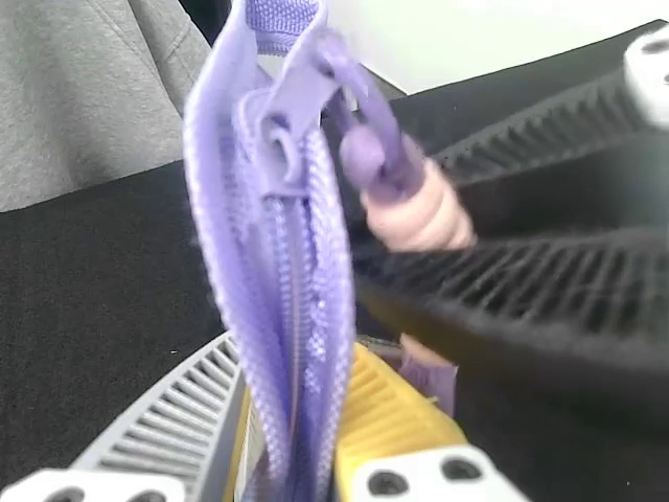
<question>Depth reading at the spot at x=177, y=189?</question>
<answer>44.6 centimetres</answer>
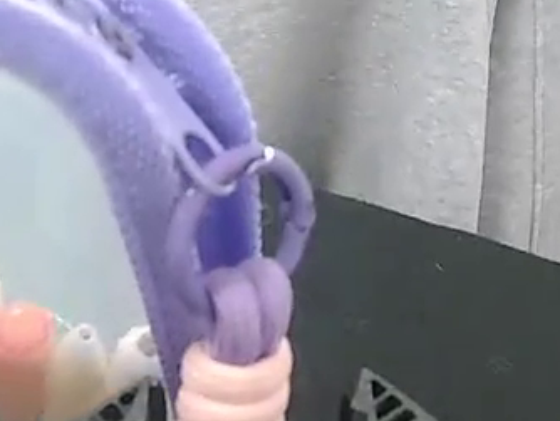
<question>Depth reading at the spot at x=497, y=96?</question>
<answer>46.2 centimetres</answer>
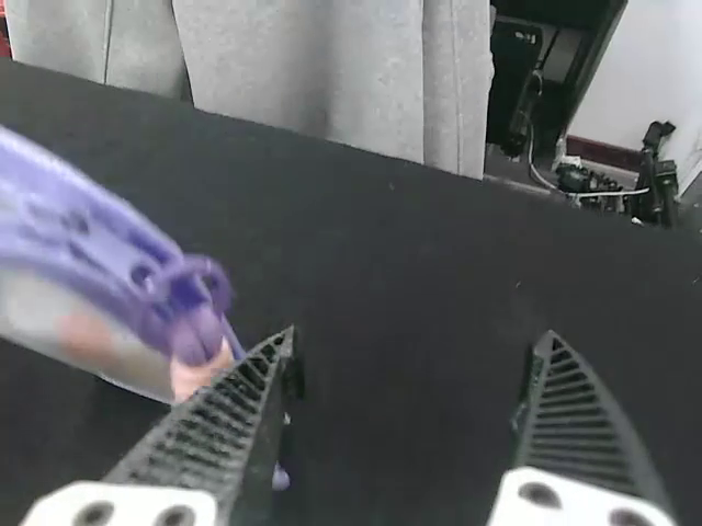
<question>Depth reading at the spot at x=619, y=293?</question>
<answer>32.8 centimetres</answer>
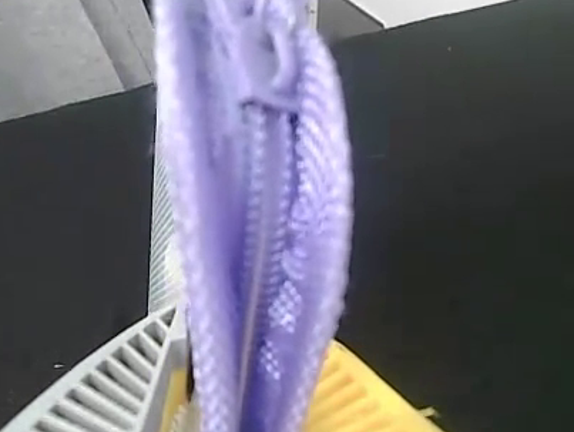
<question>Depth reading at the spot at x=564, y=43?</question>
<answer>44.1 centimetres</answer>
